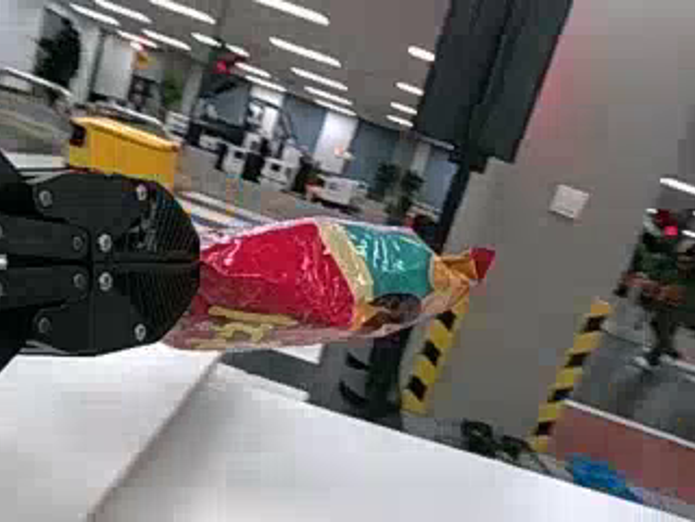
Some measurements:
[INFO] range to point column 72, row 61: 9.77 meters
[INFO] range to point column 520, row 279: 2.13 meters
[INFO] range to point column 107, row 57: 9.95 meters
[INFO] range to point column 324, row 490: 0.45 meters
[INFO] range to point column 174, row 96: 10.19 meters
